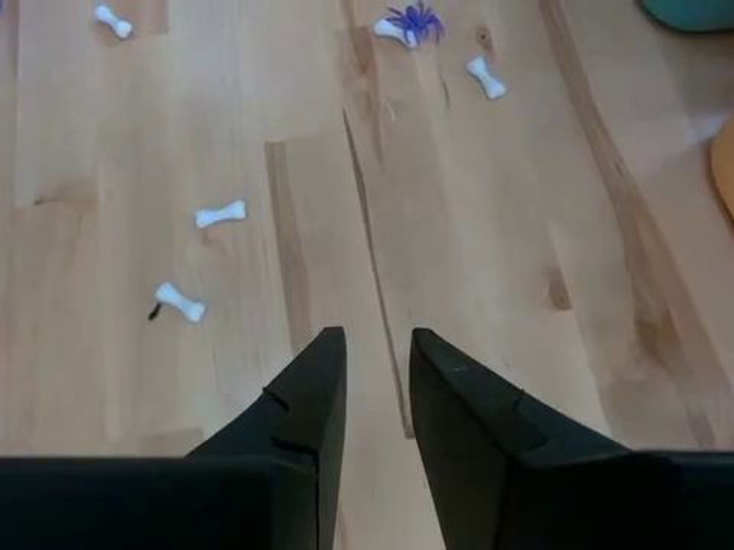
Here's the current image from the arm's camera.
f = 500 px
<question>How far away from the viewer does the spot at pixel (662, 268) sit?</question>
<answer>The camera is 24.2 cm from the spot at pixel (662, 268).</answer>
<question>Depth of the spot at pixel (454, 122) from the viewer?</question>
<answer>The depth is 26.0 cm.</answer>
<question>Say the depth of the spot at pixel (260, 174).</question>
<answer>That's 24.9 cm.</answer>
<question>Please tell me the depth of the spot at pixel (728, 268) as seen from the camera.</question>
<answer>Estimated at 24.2 cm.</answer>
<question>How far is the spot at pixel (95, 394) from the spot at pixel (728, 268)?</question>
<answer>Estimated: 29.9 cm.</answer>
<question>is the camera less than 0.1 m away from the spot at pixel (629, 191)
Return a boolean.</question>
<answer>false</answer>
